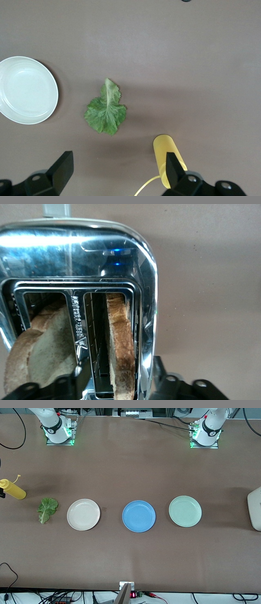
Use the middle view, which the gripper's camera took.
What's the distance from the claw tips to the toast slice at pixel 121,343, in centimeters? Reply in plain English.
About 5.5 cm straight-line.

